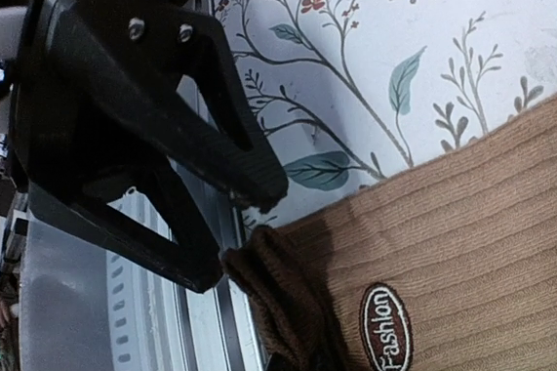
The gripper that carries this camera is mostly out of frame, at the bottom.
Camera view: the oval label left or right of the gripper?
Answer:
Right
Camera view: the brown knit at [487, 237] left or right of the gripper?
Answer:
Right
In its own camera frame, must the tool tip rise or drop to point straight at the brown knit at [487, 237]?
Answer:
Up
